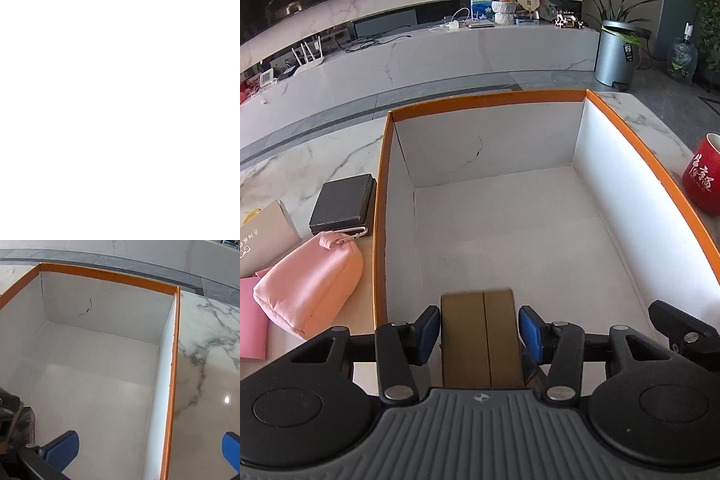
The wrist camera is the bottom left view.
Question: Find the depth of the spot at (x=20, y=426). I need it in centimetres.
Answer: Roughly 23.0 cm.

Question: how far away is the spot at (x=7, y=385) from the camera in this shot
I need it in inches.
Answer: Around 11.5 in.

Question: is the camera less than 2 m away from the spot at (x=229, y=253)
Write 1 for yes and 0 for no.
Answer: 1

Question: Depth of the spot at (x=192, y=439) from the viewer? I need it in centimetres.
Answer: Roughly 26.6 cm.

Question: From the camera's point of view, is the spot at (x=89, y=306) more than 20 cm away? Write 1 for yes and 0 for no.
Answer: 1

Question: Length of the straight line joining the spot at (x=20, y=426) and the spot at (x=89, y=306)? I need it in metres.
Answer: I get 0.206 m.

